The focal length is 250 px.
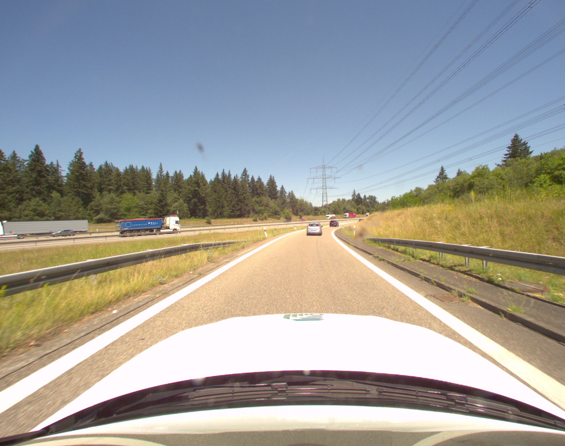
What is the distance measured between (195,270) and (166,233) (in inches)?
1878

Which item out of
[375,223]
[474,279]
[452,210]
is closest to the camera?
[474,279]

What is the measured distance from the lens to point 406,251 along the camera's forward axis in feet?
32.2

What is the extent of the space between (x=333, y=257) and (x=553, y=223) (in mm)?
7734

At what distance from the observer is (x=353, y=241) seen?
17481mm

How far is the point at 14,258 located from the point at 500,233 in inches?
952

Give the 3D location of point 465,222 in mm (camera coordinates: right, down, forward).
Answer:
(9224, -7, 11785)

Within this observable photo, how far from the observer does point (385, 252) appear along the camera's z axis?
10.8 metres

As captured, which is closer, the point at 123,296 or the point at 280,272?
the point at 123,296

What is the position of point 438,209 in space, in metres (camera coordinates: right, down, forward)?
(10.68, -0.88, 16.11)

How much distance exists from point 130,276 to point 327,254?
26.7 ft

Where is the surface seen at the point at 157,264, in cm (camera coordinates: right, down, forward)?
(-338, 111, 706)

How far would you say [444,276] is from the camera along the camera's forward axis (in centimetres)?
604

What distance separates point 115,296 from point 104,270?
100cm

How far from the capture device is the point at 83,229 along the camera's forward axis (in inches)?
2640

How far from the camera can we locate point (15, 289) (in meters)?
3.96

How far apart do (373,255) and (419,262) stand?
3.35 m

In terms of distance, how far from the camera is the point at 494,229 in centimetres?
936

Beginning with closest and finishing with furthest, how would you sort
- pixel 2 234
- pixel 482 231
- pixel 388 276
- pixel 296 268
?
pixel 388 276, pixel 296 268, pixel 482 231, pixel 2 234

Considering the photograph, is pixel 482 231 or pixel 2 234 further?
pixel 2 234

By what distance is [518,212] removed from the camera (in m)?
9.72

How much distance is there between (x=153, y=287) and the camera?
5.93m

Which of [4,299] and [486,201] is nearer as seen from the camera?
[4,299]
